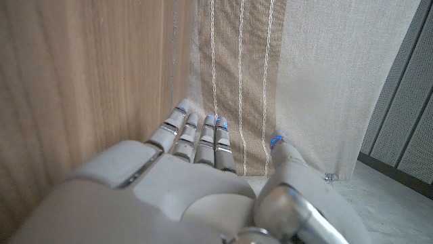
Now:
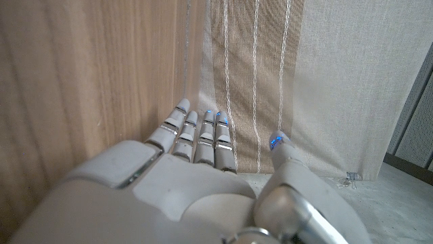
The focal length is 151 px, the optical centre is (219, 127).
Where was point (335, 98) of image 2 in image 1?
[313, 106]
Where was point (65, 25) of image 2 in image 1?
[71, 89]
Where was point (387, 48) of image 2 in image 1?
[357, 62]
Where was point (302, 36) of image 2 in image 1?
[283, 49]
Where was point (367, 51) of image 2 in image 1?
[340, 65]
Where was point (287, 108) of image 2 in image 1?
[271, 115]
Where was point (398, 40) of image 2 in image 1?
[366, 55]
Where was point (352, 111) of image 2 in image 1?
[328, 118]
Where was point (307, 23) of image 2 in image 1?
[287, 38]
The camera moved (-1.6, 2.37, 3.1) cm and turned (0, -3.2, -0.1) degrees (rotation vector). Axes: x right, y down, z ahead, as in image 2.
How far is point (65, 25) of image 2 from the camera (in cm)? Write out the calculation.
Same point in image 1: (71, 89)
Lens distortion: small, but non-square pixels can throw off triangulation
Depth by eye ≈ 7.6 cm
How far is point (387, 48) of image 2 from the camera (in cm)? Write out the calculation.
Same point in image 1: (357, 62)
Lens distortion: small, but non-square pixels can throw off triangulation
Depth by eye ≈ 55.0 cm
